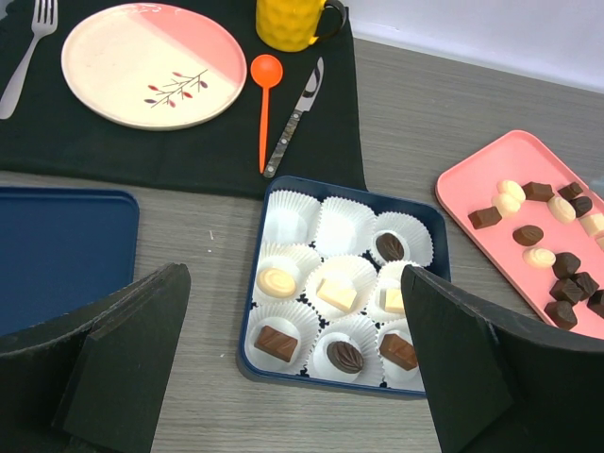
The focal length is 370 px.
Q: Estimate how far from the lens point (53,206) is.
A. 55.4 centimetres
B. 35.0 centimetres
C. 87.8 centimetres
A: B
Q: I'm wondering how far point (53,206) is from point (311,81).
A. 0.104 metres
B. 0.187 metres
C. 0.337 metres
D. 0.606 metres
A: C
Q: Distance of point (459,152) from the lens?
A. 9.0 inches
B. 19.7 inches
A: B
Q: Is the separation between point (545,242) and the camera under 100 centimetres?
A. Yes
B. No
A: A
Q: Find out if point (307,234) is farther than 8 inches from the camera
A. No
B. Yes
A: B
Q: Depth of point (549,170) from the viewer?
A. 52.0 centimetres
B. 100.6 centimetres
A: A
